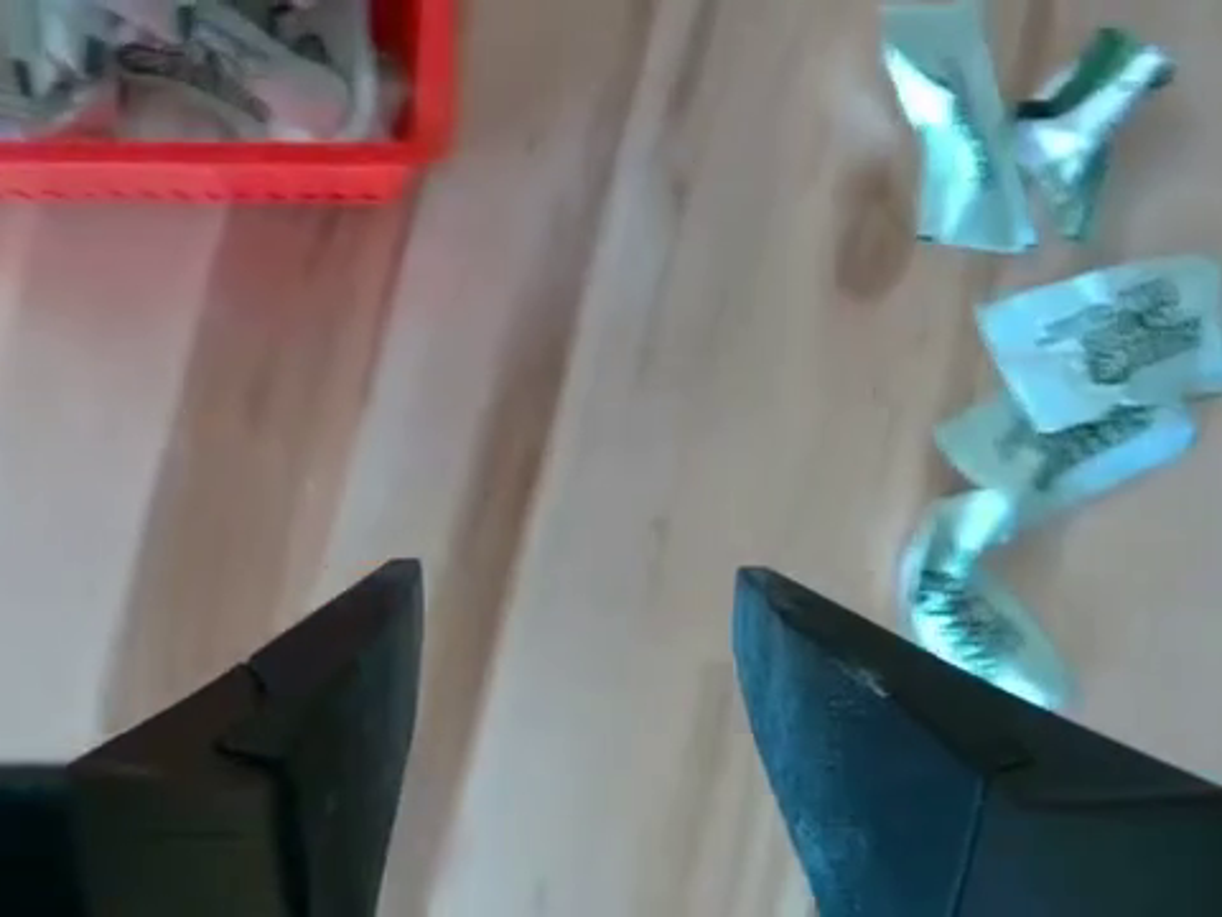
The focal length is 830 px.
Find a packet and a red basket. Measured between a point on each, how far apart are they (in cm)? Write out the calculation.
Packet: pixel (1111, 340), depth ≈ 19.6 cm
Red basket: pixel (352, 169), depth ≈ 16.4 cm
Offset in the image plane ≈ 17.8 cm
Depth offset = 19.6 − 16.4 = 3.2 cm
Straight-line distance = √(offset in the image plane² + depth offset²) = √(17.8² + 3.2²) = 18.1 cm
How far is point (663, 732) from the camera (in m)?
0.199
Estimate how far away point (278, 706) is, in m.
0.068
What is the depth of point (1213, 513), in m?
0.203
